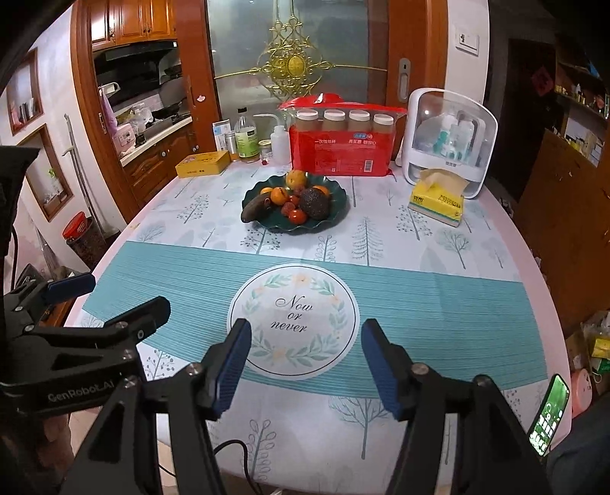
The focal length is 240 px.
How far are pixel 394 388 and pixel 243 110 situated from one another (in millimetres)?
785

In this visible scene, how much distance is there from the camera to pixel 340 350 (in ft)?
0.997

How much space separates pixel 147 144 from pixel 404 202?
1.610m

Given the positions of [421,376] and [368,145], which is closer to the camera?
[421,376]

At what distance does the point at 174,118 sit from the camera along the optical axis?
150.4cm

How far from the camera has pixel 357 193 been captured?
567 mm

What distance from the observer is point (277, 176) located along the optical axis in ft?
1.929

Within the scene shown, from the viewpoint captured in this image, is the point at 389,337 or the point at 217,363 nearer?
the point at 217,363

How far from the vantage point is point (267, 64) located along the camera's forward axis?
555 millimetres

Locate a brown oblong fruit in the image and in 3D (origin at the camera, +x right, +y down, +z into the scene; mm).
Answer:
(255, 209), at (-103, -107, 456)

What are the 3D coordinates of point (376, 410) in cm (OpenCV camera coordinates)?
(8.9, 18.9, 24.3)

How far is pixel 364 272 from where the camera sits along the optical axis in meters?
0.396

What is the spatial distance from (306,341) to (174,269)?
0.988 feet

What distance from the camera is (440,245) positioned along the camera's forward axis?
0.434m

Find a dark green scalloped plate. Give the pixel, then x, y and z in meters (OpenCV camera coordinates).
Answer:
(335, 218), at (0.063, -0.094, 0.497)

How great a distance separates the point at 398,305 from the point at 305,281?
16.0 cm

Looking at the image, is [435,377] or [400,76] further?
[400,76]

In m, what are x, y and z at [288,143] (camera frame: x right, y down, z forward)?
(-0.055, -0.367, 0.657)

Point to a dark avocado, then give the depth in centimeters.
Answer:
(314, 203), 45.8 centimeters

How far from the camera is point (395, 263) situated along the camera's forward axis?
406 millimetres

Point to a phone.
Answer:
(549, 415)
